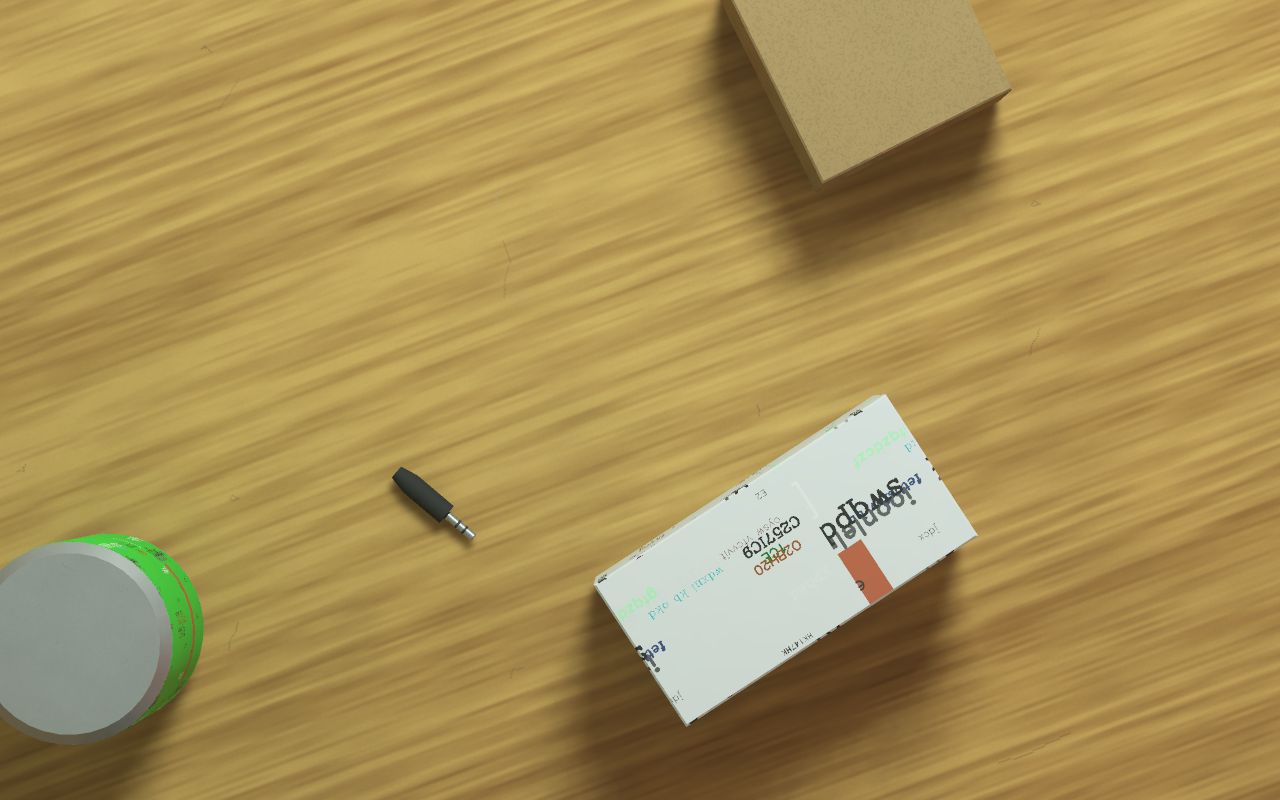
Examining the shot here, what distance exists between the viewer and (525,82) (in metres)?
1.529

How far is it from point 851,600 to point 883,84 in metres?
0.195

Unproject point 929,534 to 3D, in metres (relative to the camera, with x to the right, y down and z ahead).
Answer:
(0.107, 0.050, 1.449)

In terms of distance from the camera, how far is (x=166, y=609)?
1.422 metres

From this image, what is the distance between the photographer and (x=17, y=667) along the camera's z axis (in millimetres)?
1418

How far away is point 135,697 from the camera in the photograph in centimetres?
141.8

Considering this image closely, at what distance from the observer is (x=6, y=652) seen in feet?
4.651

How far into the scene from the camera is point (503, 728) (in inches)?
60.14

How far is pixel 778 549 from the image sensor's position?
1449mm

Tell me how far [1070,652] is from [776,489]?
15.6 cm

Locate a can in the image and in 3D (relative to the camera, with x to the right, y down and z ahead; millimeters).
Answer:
(94, 637), at (-198, 86, 1418)

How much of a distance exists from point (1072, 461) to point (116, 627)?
1.248 feet

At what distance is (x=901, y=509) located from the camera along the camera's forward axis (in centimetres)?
144.9

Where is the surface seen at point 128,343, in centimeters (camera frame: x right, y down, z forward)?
(-20.0, -2.2, 152.8)

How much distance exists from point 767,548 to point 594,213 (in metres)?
0.165
